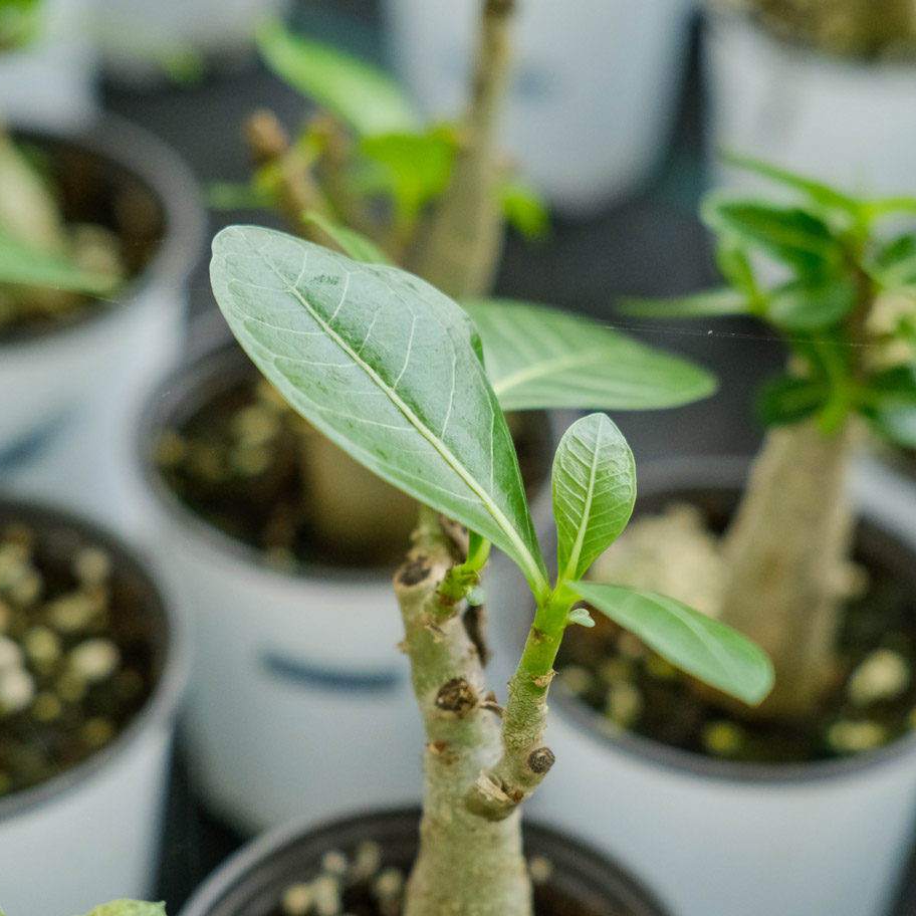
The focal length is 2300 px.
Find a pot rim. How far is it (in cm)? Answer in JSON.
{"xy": [806, 769], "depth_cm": 51.1}
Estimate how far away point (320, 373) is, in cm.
37.9
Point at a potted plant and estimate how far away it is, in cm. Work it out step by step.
Location: (307, 490)
Edges: (253, 827), (416, 117)
Apparent span = √((416 − 253)² + (827 − 117)²) = 728 px
Actual span ≈ 18.4 cm
Distance = focal length × actual span ÷ apparent span = 2300 × 18.4 ÷ 728 = 58.1 cm
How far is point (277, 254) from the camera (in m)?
0.38
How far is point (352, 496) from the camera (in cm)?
58.3
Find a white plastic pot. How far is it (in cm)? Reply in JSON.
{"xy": [60, 368], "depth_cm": 62.3}
